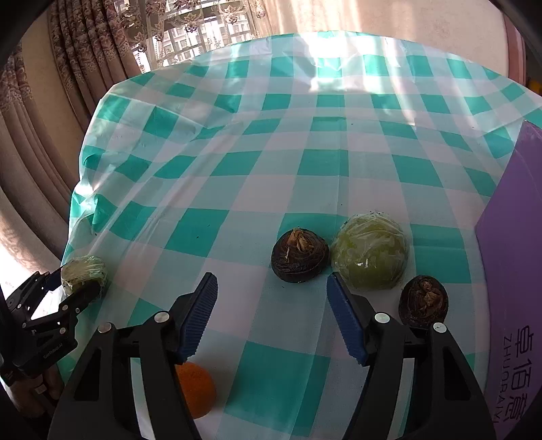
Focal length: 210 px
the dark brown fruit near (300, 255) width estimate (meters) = 0.04
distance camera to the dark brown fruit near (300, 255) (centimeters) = 13
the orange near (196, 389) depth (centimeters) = 8
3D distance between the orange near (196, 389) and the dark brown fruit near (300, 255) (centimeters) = 11
